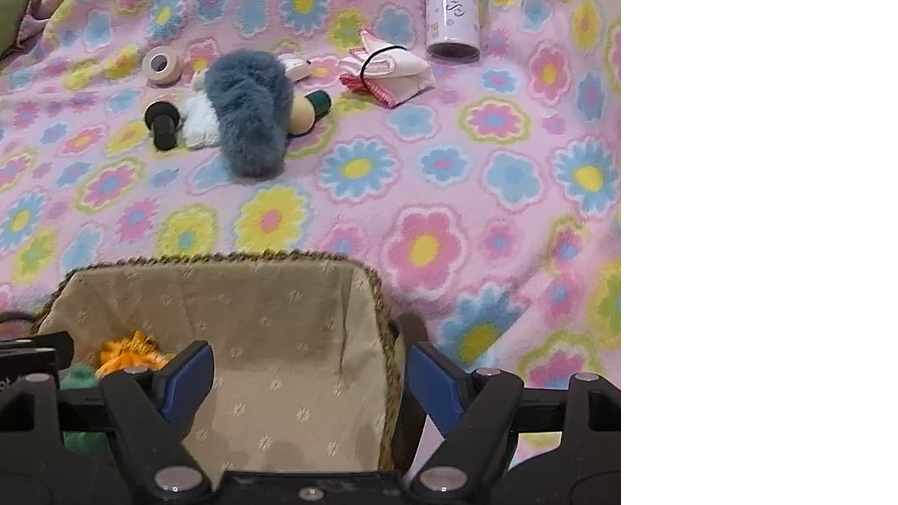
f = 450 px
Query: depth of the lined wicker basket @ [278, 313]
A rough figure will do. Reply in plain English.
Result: It's 306 mm away.
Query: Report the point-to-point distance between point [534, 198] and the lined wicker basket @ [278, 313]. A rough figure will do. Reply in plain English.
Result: approx 201 mm
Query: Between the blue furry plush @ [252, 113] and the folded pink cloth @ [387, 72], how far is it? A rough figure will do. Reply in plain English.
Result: About 151 mm, straight-line.
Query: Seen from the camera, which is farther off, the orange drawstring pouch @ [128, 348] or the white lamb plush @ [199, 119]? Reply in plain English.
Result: The white lamb plush, it's more distant.
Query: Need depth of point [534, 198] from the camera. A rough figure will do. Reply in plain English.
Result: That's 301 mm.
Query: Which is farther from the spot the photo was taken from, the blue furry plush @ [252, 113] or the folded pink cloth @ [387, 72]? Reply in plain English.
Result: Farther: the folded pink cloth
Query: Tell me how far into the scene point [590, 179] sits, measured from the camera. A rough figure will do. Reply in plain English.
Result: Approximately 305 mm.
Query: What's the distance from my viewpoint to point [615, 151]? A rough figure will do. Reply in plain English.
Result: It's 281 mm away.
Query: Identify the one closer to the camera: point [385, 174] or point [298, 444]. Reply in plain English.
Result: Point [298, 444] is nearer the lens.
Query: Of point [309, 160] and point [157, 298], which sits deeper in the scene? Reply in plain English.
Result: It would be point [309, 160].
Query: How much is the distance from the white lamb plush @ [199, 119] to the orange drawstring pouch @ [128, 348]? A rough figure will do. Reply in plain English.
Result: Roughly 233 mm.
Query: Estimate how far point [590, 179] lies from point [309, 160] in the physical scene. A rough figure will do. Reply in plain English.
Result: Roughly 234 mm in a straight line.
